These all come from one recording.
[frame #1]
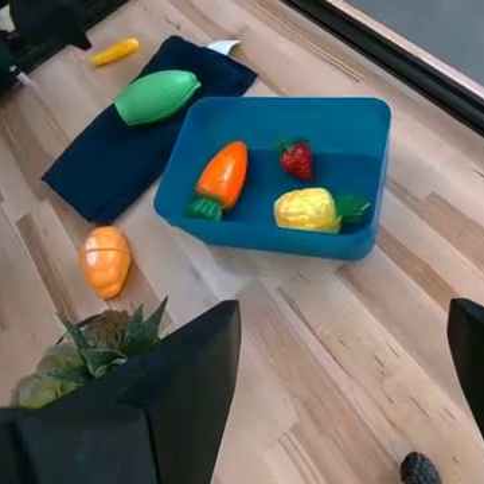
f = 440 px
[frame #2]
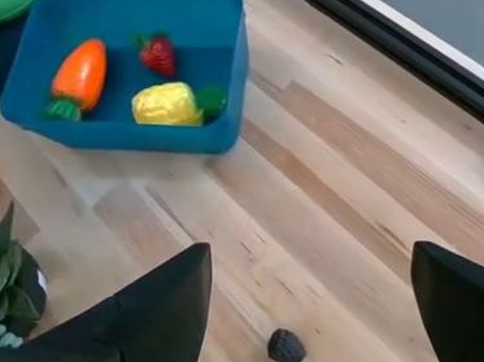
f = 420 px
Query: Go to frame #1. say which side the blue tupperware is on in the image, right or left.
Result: right
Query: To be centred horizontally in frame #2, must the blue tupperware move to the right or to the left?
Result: right
